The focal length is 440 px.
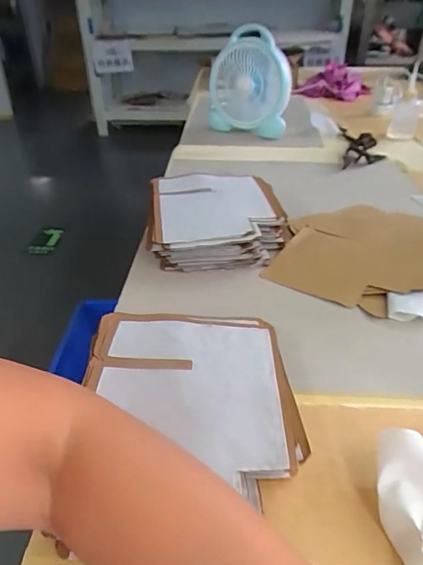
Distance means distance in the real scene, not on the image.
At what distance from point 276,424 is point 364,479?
0.281 feet

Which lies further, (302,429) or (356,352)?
(356,352)

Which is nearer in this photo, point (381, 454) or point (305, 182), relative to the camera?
point (381, 454)

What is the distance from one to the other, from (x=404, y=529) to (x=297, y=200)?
2.644 feet

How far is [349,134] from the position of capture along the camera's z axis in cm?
109.6

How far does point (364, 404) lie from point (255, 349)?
124 mm

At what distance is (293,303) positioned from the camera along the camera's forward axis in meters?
0.58

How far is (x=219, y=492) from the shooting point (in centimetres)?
21.5

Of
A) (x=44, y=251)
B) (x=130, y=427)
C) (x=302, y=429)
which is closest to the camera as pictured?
(x=130, y=427)

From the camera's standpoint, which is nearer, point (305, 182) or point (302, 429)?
point (302, 429)

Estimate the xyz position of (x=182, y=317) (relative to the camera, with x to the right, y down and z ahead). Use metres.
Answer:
(-0.035, 0.041, 0.518)

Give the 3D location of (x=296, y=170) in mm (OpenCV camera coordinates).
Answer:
(193, -253, 989)

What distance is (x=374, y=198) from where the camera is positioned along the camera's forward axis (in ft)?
3.21

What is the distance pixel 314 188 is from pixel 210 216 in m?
0.35

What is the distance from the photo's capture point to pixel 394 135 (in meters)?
1.07

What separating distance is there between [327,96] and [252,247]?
39.54 inches

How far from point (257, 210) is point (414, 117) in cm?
58.3

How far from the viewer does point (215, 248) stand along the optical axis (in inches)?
24.32

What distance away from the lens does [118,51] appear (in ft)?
7.67

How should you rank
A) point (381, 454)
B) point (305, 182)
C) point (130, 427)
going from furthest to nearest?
1. point (305, 182)
2. point (381, 454)
3. point (130, 427)

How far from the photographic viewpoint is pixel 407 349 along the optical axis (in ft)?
1.73

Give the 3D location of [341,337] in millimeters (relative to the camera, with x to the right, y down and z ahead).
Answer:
(161, 68, 542)

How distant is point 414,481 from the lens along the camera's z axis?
1.137ft
